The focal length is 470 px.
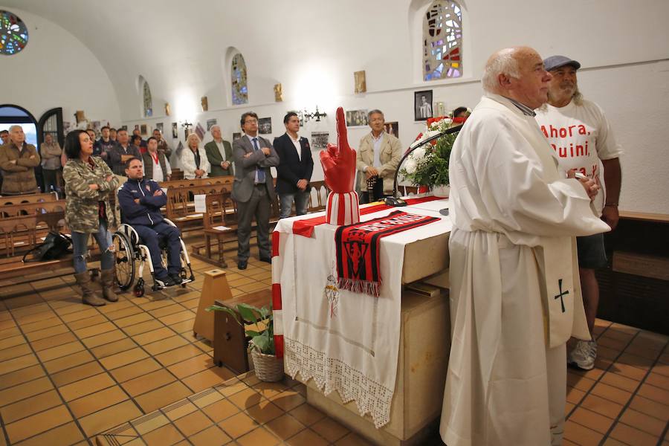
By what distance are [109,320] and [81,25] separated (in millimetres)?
11929

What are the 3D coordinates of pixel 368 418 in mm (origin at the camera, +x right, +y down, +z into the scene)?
(154, 890, 2127)

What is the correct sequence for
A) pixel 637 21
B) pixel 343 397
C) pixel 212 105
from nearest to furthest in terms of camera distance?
pixel 343 397, pixel 637 21, pixel 212 105

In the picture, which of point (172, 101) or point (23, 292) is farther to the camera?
point (172, 101)

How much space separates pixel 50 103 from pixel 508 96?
50.3ft

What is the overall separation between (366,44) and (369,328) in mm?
6071

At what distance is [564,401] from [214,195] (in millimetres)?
4879

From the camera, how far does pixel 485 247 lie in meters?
1.86

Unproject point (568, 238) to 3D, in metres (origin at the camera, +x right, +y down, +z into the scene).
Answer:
(0.98, 0.06, 1.96)

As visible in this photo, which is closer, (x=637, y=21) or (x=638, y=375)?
(x=638, y=375)

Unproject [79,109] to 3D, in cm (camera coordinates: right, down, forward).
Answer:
(-783, -348, 1430)

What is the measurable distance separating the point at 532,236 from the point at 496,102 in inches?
22.0

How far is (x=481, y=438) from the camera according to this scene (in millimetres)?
1947

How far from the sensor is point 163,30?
10.6 metres

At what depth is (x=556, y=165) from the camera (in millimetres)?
1978

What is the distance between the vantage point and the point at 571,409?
249cm

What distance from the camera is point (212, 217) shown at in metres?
6.52

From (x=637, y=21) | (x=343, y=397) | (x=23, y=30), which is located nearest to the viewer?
(x=343, y=397)

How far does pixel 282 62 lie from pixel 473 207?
307 inches

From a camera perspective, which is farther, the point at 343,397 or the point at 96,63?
the point at 96,63

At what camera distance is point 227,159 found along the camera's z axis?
9.86m

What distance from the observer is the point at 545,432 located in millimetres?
1894

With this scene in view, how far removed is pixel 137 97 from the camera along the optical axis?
1401 centimetres
